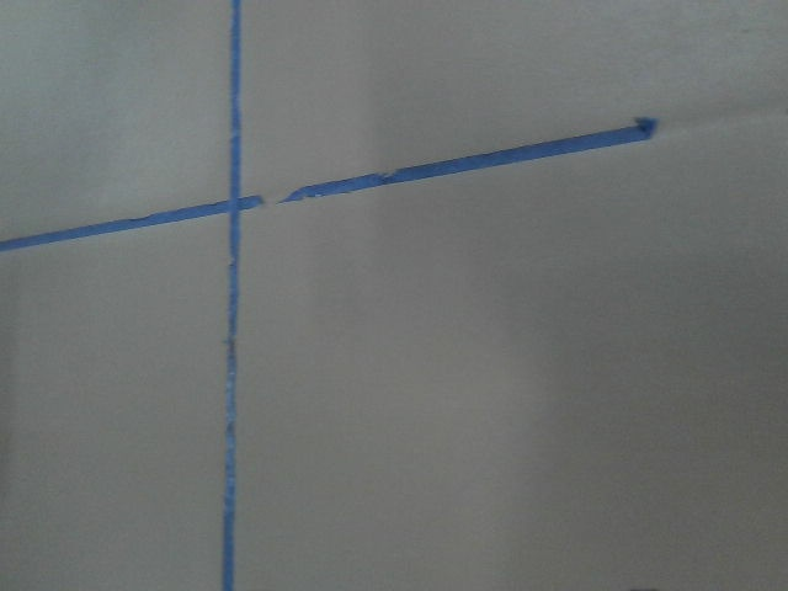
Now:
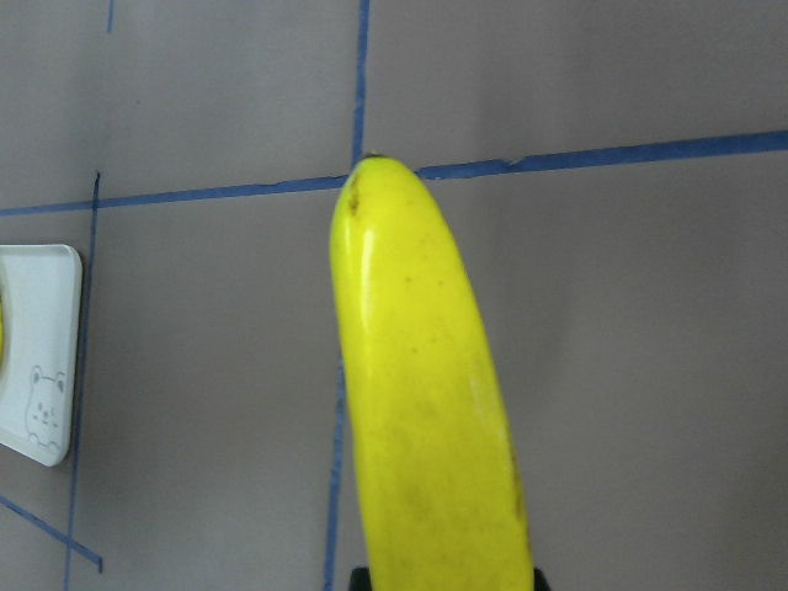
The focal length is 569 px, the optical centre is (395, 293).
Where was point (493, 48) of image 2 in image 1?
[359, 79]
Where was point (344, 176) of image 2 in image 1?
[223, 202]
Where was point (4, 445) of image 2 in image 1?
out of view
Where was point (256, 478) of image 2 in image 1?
[142, 529]
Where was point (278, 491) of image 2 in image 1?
[170, 537]
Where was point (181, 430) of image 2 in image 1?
[44, 496]
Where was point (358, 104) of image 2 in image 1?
[233, 134]
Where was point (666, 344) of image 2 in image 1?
[536, 315]
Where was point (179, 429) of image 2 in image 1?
[41, 495]
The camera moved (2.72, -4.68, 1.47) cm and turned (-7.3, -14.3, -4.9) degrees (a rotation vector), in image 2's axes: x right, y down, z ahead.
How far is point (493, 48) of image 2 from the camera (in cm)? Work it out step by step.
Same point in image 1: (359, 79)
Lens distortion: small
Without the rotation = (359, 79) rotated by (7.3, 14.3, 4.9) degrees = (528, -10)
Disparity in y = -10 - 48 = -58 px
Pixels from centre = -10 - 293 = -303 px
Depth = (focal length * move down - pixels from centre * move ahead) / disparity = (569 * (-4.68) - (-303) * 1.47) / (-58) = (-2662.92 - (-445.41)) / (-58) = -2217.51 / (-58) = 38.2 cm
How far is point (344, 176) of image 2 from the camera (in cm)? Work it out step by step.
Same point in image 1: (223, 202)
Lens distortion: small
Without the rotation = (223, 202) rotated by (7.3, 14.3, 4.9) degrees = (378, 122)
Disparity in y = 122 - 176 = -54 px
Pixels from centre = 122 - 293 = -171 px
Depth = (focal length * move down - pixels from centre * move ahead) / disparity = (569 * (-4.68) - (-171) * 1.47) / (-54) = (-2662.92 - (-251.37)) / (-54) = -2411.55 / (-54) = 44.7 cm
